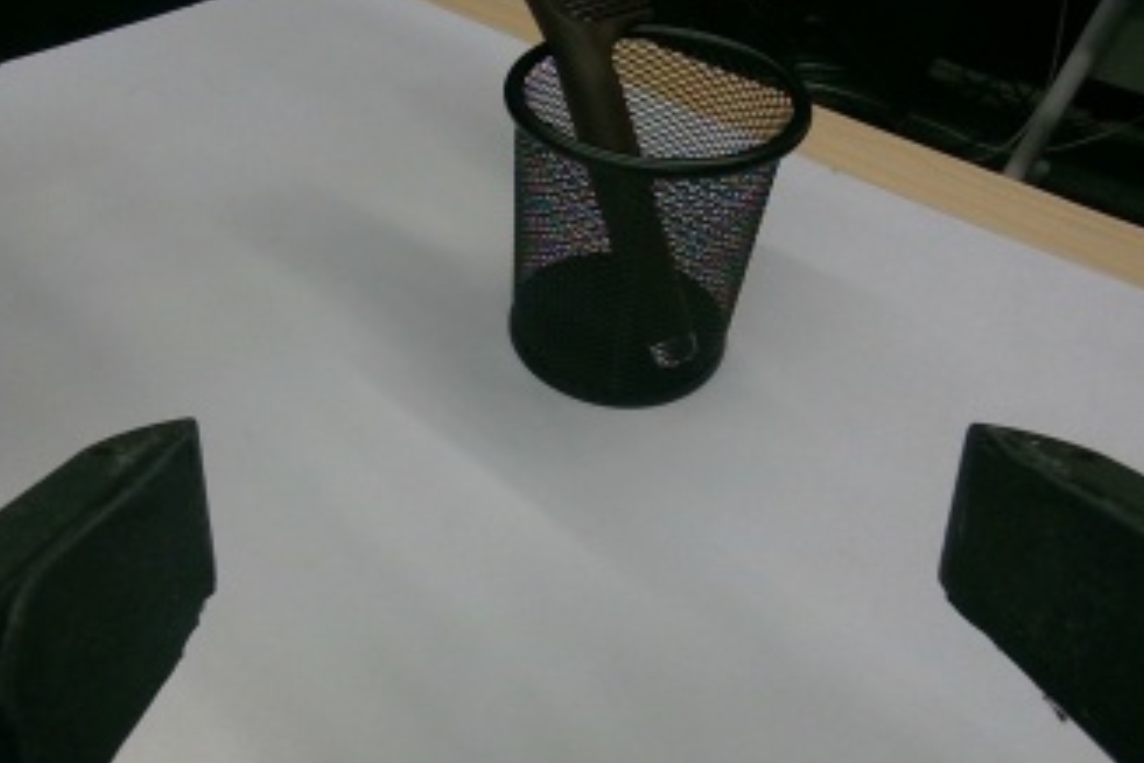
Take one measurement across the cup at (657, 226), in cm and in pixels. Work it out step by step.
Physical size: about 12.7 cm
Edges: (657, 26), (657, 404)
Size in pixels = 404 - 26 = 378 px
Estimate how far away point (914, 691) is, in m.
0.204
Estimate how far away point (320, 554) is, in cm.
23.0
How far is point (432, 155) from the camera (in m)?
0.383
